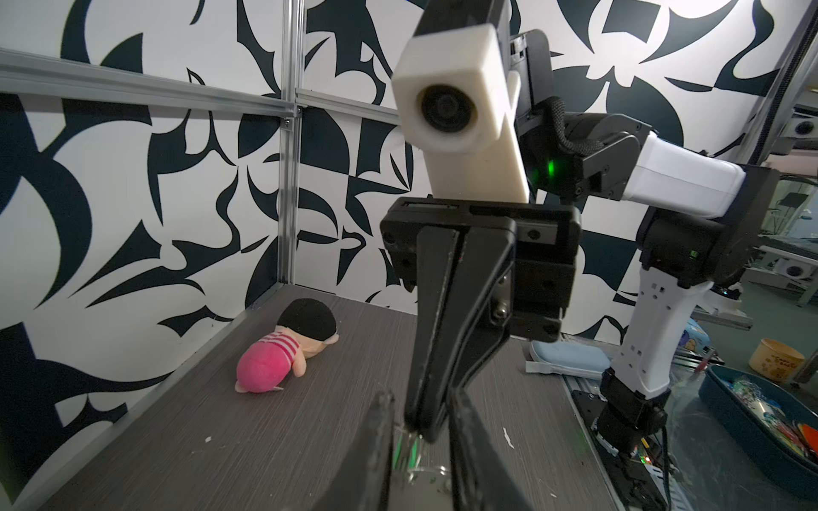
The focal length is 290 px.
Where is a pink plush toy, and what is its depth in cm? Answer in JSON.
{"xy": [305, 332], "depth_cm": 52.7}
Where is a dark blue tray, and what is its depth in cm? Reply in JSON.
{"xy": [731, 409], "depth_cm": 59.8}
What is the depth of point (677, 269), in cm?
36.3
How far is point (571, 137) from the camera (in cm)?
22.1
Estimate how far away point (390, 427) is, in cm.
8.0
